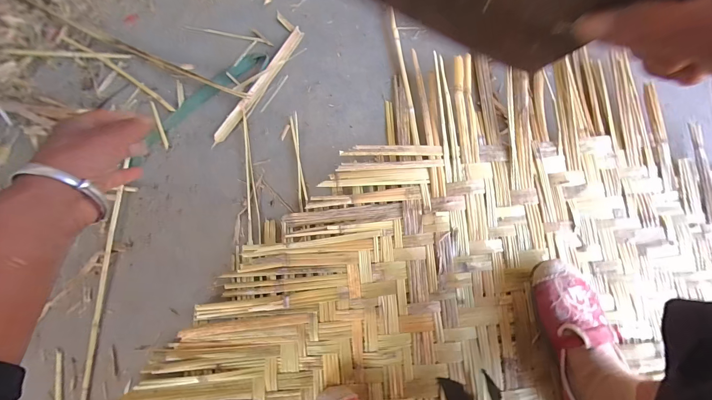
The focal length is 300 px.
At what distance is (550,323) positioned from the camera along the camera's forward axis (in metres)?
0.418

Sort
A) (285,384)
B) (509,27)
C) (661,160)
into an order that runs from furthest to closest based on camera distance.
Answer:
(661,160) > (285,384) > (509,27)

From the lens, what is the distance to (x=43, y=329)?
44.6 centimetres

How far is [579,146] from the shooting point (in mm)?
502

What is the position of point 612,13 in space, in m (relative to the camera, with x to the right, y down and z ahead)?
(0.140, -0.102, 0.166)

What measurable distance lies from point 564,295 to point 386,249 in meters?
0.248

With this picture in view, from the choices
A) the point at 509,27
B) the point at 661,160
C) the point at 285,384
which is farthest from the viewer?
the point at 661,160

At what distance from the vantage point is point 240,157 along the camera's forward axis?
49.3 cm

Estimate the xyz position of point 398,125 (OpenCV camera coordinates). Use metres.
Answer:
(0.071, -0.125, 0.504)

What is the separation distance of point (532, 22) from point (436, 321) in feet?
1.278

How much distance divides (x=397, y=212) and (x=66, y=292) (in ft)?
1.735

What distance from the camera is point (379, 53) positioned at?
529 mm

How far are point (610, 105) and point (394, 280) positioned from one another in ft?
1.524

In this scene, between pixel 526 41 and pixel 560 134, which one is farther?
pixel 560 134

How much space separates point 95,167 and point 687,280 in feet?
2.516

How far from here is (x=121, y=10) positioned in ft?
1.706

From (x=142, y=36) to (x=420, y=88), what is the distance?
1.575 ft

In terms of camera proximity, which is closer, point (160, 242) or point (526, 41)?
point (526, 41)

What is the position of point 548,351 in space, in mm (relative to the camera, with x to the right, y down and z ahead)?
(284, 224, 448)

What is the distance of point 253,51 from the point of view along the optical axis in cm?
52.1

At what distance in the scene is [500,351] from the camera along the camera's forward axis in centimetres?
44.5

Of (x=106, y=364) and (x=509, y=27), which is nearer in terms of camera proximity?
(x=509, y=27)

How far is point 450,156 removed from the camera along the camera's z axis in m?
0.489
